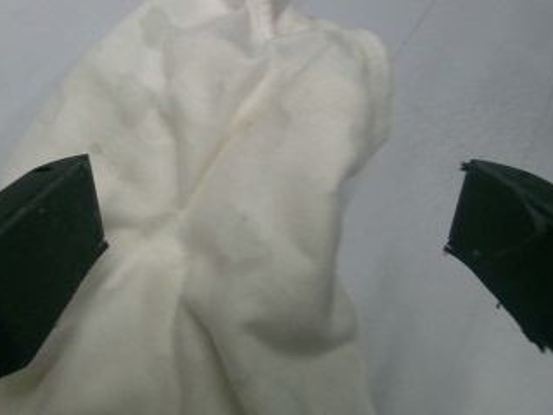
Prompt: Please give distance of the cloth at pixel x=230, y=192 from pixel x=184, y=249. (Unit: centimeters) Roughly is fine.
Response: Close to 2 centimeters.

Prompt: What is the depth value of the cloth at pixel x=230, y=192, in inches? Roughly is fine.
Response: Close to 4 inches.

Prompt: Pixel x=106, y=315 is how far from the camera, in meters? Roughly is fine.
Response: 0.08 meters from the camera.

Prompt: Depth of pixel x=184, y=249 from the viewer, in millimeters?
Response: Maybe 101 millimeters.

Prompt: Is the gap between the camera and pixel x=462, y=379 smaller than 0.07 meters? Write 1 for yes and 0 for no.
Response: 0

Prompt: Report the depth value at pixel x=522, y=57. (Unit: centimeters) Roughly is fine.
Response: I'd estimate 25 centimeters.

